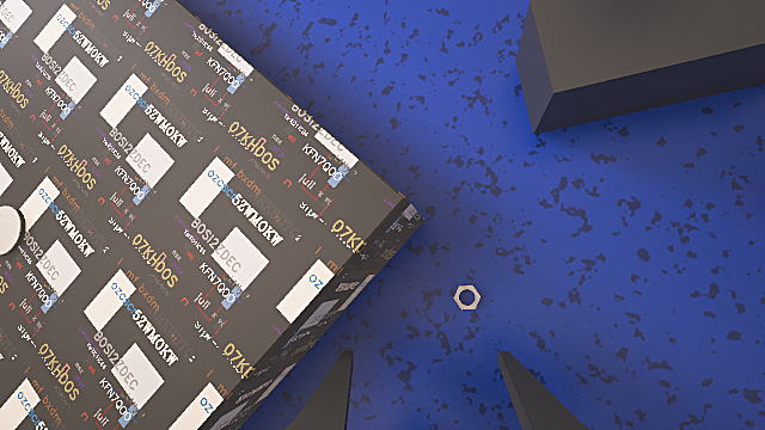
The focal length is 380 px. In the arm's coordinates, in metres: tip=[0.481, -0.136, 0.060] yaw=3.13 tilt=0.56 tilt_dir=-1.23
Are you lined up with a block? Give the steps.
Block: at (634, 55)
Spot straight below the gripper: (434, 337)
Gap right in the picture ≈ 0.070 m
Gap up in the picture ≈ 0.098 m
Picture right, in the arm's axes = (cos(yaw), sin(yaw)) = (cos(3.13), sin(3.13)) = (-1.000, 0.012)
Picture up, in the arm's axes = (-sin(yaw), cos(yaw)) = (-0.012, -1.000)
Move = gap right * picture right + gap up * picture up = 0.070 * (-1.000, 0.012) + 0.098 * (-0.012, -1.000) = (-0.071, -0.097) m
New position = tip + move = (0.481, -0.136) + (-0.071, -0.097) = (0.410, -0.233) m
Length of the move = sqrt((-0.071)^2 + (-0.097)^2) = 0.120 m
Lined up (within 0.02 m)? 0.120 >= 0.02, so no
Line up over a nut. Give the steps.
Nut: at (466, 306)
Spot straight below the gripper: (434, 337)
Gap right in the picture ≈ 0.014 m
Gap up in the picture ≈ 0.013 m
Picture right, in the arm's axes = (cos(yaw), sin(yaw)) = (cos(3.13), sin(3.13)) = (-1.000, 0.012)
Picture up, in the arm's axes = (-sin(yaw), cos(yaw)) = (-0.012, -1.000)
Move = gap right * picture right + gap up * picture up = 0.014 * (-1.000, 0.012) + 0.013 * (-0.012, -1.000) = (-0.014, -0.013) m
New position = tip + move = (0.481, -0.136) + (-0.014, -0.013) = (0.467, -0.149) m
Length of the move = sqrt((-0.014)^2 + (-0.013)^2) = 0.019 m
Lined up before moving (within 0.02 m)? 0.019 < 0.02, so yes
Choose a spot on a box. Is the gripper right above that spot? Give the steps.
Box: at (166, 221)
Spot straight below the gripper: (434, 337)
Gap right in the picture ≈ -0.089 m
Gap up in the picture ≈ 0.045 m
Picture right, in the arm's axes = (cos(yaw), sin(yaw)) = (cos(3.13), sin(3.13)) = (-1.000, 0.012)
Picture up, in the arm's axes = (-sin(yaw), cos(yaw)) = (-0.012, -1.000)
Move = gap right * picture right + gap up * picture up = -0.089 * (-1.000, 0.012) + 0.045 * (-0.012, -1.000) = (0.088, -0.046) m
New position = tip + move = (0.481, -0.136) + (0.088, -0.046) = (0.569, -0.182) m
Length of the move = sqrt(0.088^2 + (-0.046)^2) = 0.099 m
Lined up (within 0.02 m)? 0.099 >= 0.02, so no
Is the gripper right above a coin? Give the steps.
Coin: at (11, 229)
Spot straight below the gripper: (434, 337)
Gap right in the picture ≈ -0.158 m
Gap up in the picture ≈ 0.043 m
Picture right, in the arm's axes = (cos(yaw), sin(yaw)) = (cos(3.13), sin(3.13)) = (-1.000, 0.012)
Picture up, in the arm's axes = (-sin(yaw), cos(yaw)) = (-0.012, -1.000)
Move = gap right * picture right + gap up * picture up = -0.158 * (-1.000, 0.012) + 0.043 * (-0.012, -1.000) = (0.157, -0.045) m
New position = tip + move = (0.481, -0.136) + (0.157, -0.045) = (0.638, -0.181) m
Length of the move = sqrt(0.157^2 + (-0.045)^2) = 0.163 m
Lined up (within 0.02 m)? 0.163 >= 0.02, so no
